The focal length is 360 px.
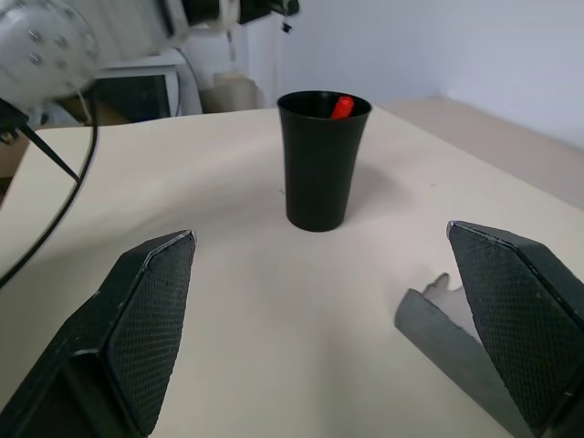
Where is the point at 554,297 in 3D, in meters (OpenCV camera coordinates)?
(0.048, 0.014, 0.063)

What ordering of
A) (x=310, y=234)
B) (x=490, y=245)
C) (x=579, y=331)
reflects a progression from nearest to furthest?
(x=579, y=331) → (x=490, y=245) → (x=310, y=234)

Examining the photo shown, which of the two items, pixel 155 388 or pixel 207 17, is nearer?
pixel 155 388

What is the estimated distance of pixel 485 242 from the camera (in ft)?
0.27

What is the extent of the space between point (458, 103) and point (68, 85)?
2.362ft

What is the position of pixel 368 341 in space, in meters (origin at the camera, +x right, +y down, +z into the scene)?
(0.054, 0.082, 0.238)

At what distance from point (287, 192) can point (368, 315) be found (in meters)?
0.13

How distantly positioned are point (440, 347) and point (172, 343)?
0.621 feet

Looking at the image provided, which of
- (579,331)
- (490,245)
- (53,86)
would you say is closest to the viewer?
(579,331)

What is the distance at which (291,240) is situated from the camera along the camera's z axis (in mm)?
332

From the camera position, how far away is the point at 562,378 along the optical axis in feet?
0.20

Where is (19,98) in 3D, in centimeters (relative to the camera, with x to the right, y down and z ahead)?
(-14.1, -6.4, 18.8)

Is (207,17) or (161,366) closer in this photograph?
(161,366)

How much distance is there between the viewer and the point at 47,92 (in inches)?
7.55

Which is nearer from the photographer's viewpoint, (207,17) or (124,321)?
(124,321)

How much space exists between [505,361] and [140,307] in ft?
0.25

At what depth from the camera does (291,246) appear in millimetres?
325

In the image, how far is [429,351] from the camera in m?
0.23

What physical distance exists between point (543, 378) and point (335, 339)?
181 mm

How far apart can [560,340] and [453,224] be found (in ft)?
0.14

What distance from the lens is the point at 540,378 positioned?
6.5 cm

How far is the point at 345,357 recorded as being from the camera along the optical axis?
0.23 metres

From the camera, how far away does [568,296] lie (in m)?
0.06
